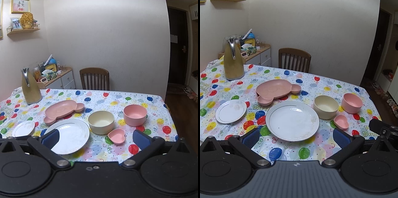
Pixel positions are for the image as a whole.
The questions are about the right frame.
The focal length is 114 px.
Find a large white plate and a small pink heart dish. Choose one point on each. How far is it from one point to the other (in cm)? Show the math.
Large white plate: pixel (292, 120), depth ≈ 44.8 cm
Small pink heart dish: pixel (341, 121), depth ≈ 46.4 cm
Offset in the image plane ≈ 21.0 cm
Depth offset = 46.4 − 44.8 = 1.6 cm
Distance = √(offset in the image plane² + depth offset²) = √(21.0² + 1.6²) = 21.1 cm
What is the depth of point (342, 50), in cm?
120.2
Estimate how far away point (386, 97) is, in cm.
199.5
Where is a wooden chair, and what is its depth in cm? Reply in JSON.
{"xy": [294, 60], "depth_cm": 138.3}
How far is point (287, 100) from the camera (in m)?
0.543
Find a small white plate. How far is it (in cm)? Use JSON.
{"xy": [231, 111], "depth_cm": 44.4}
